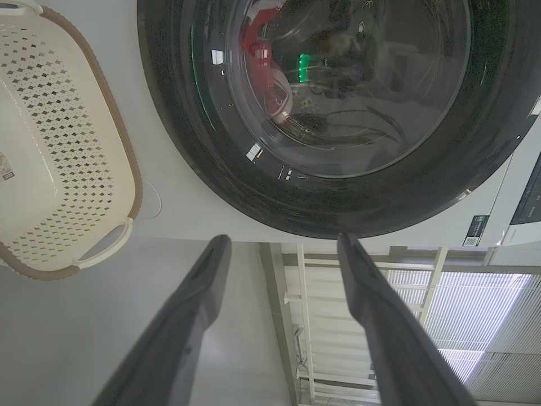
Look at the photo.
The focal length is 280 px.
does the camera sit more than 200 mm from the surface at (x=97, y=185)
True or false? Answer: true
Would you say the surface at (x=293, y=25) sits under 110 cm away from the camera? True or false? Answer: true
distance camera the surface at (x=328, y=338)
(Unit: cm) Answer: About 221.6 cm from the camera.
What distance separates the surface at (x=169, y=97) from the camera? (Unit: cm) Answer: 38.4 cm from the camera.
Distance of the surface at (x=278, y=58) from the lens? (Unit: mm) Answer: Depth: 473 mm.
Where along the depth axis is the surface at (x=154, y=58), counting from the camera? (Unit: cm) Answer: 36.3 cm, roughly.
